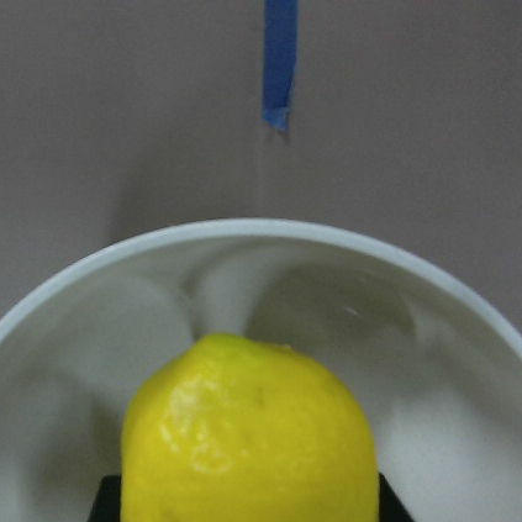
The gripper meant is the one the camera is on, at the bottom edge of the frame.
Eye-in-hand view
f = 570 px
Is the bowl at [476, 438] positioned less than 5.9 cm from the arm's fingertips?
no
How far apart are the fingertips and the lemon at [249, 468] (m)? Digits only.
0.035
